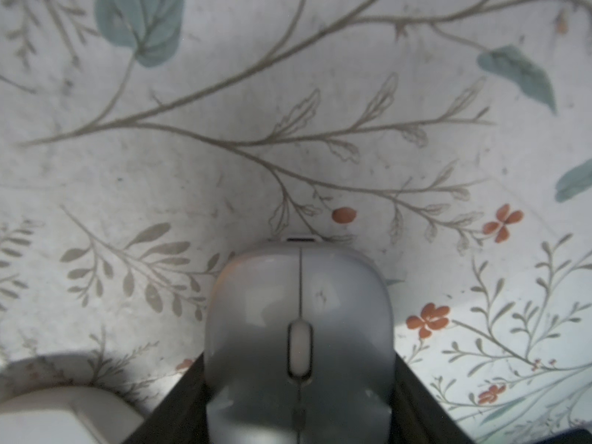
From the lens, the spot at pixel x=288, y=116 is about 7 centimetres away.
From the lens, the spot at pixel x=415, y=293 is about 10 centimetres away.
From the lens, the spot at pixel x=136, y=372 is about 9 centimetres away.
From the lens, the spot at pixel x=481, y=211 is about 9 centimetres away.
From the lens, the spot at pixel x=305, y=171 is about 7 centimetres away.
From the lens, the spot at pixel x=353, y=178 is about 8 centimetres away.
